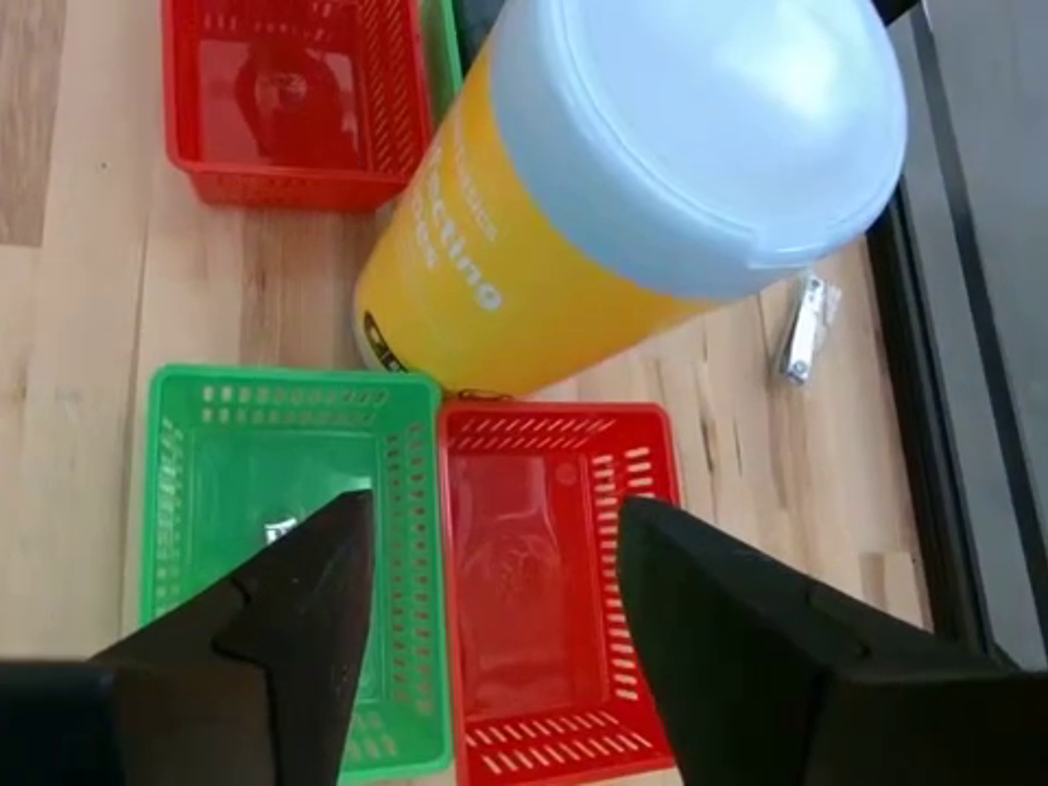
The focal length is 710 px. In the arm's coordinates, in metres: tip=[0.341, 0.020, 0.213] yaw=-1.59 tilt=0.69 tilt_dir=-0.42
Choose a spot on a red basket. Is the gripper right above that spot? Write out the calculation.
Red basket: pixel (300, 116)
Where the gripper would land: (300, 561)
Gap right in the image ~ -0.012 m
Gap up in the image ~ 0.222 m
Image right, in the arm's axes = (cos(yaw), sin(yaw)) = (cos(-1.59), sin(-1.59)) = (-0.019, -1.000)
Image up, in the arm's axes = (-sin(yaw), cos(yaw)) = (1.000, -0.019)
Move = gap right * image right + gap up * image up = -0.012 * (-0.019, -1.000) + 0.222 * (1.000, -0.019) = (0.222, 0.008) m
Target = tip + move = (0.341, 0.020) + (0.222, 0.008) = (0.563, 0.028) m
Length of the move = sqrt(0.222**2 + 0.008**2) = 0.222 m
Lined up (within 0.02 m)? 0.222 >= 0.02, so no
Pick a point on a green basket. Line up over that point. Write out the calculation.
Green basket: pixel (269, 437)
Where the gripper would land: (300, 561)
Gap right in the image ~ -0.017 m
Gap up in the image ~ 0.055 m
Image right, in the arm's axes = (cos(yaw), sin(yaw)) = (cos(-1.59), sin(-1.59)) = (-0.019, -1.000)
Image up, in the arm's axes = (-sin(yaw), cos(yaw)) = (1.000, -0.019)
Move = gap right * image right + gap up * image up = -0.017 * (-0.019, -1.000) + 0.055 * (1.000, -0.019) = (0.055, 0.016) m
Target = tip + move = (0.341, 0.020) + (0.055, 0.016) = (0.396, 0.036) m
Length of the move = sqrt(0.055**2 + 0.016**2) = 0.057 m
Lined up before the move (within 0.02 m)? 0.057 >= 0.02, so no
